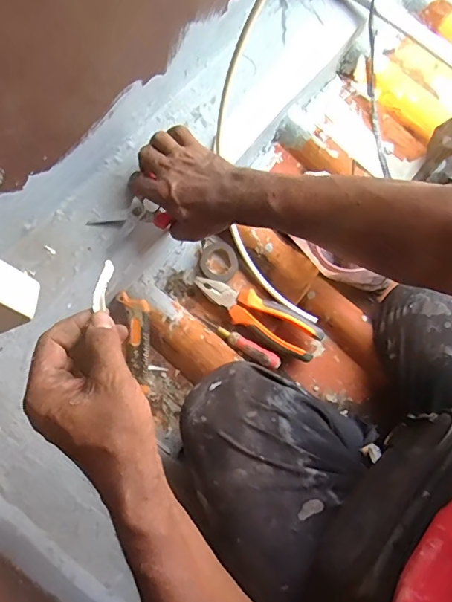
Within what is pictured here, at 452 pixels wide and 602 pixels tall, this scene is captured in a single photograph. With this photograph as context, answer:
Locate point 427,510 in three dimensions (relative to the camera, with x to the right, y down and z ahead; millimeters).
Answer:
(166, 172, 377)

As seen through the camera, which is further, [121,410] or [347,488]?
[347,488]

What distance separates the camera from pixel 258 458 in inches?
17.47

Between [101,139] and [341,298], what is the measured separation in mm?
399

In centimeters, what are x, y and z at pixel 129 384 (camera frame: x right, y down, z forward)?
(-6.8, 5.9, 32.7)

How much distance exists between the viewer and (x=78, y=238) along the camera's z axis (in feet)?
1.934

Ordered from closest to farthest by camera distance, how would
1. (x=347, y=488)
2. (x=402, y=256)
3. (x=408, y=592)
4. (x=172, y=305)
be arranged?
(x=408, y=592) → (x=402, y=256) → (x=347, y=488) → (x=172, y=305)

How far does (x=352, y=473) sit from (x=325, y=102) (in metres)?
0.593

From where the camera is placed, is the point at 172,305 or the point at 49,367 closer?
the point at 49,367

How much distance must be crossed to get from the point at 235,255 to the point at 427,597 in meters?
0.473

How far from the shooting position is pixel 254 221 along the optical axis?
49.1cm

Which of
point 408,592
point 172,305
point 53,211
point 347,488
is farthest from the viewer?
point 172,305

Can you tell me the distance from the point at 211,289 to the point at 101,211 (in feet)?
0.604

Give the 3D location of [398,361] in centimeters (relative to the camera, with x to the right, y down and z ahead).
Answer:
(22.6, 7.9, 60.0)

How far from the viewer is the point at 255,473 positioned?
0.441 m

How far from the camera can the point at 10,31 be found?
15.29 inches

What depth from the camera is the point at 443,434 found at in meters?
0.413

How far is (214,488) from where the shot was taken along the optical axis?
44.8 cm

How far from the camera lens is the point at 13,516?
1.591 ft

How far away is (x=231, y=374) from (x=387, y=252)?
7.82 inches

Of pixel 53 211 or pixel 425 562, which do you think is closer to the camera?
pixel 425 562

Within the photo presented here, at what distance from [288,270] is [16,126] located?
0.387m

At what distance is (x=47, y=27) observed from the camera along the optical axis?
418 millimetres
